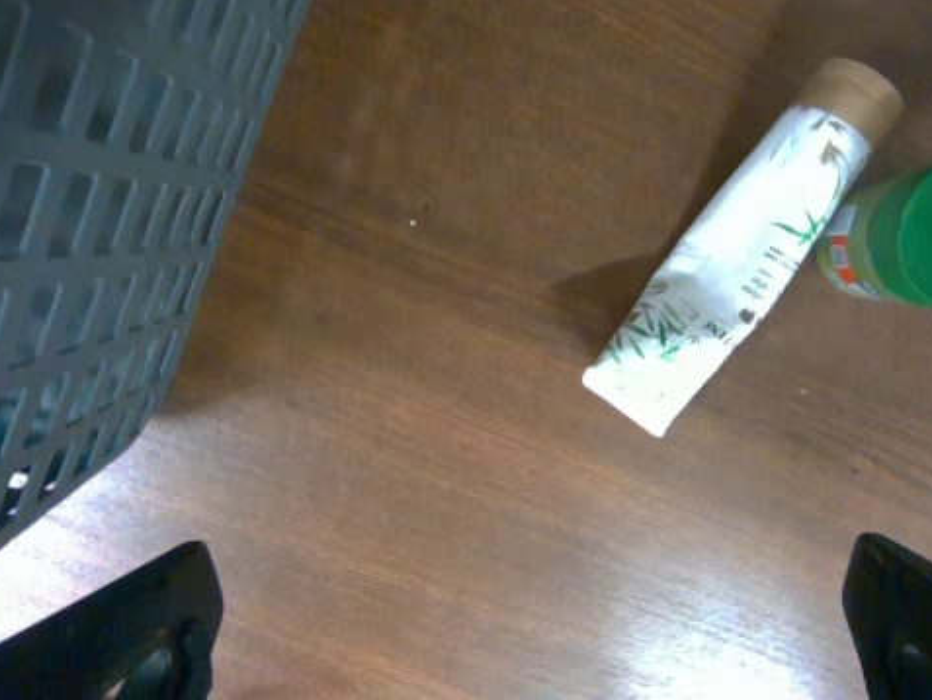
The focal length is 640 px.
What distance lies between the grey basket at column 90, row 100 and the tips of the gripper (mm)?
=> About 183 millimeters.
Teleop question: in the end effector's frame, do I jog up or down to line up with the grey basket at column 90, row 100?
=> Up.
